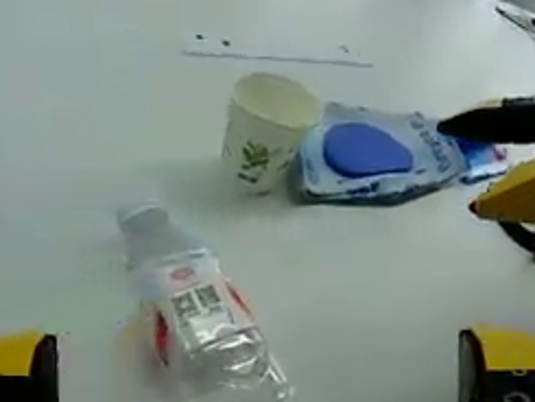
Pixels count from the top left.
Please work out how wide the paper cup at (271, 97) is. Probably around 58mm.
